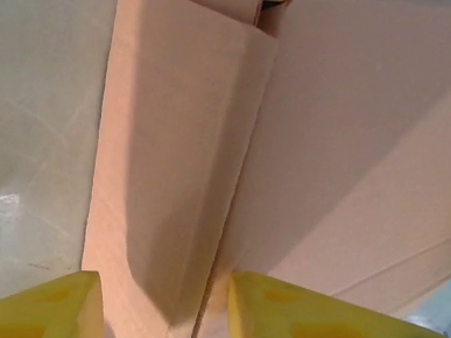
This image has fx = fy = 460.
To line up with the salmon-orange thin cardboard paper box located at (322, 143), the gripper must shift right.
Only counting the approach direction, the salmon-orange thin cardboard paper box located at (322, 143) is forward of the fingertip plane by 0.7 inches.
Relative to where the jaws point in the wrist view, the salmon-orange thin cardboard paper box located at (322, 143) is 1.0 inches up.
